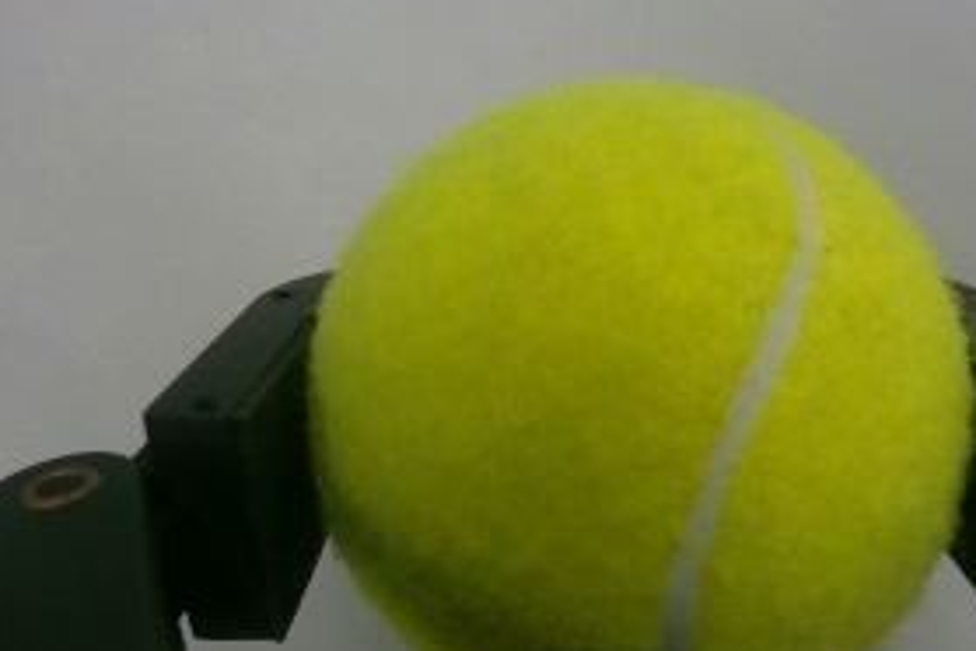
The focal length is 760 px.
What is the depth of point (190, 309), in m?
0.142
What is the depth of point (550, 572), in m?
0.062
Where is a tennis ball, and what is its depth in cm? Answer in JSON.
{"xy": [638, 407], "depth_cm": 5.9}
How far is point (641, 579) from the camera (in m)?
0.061
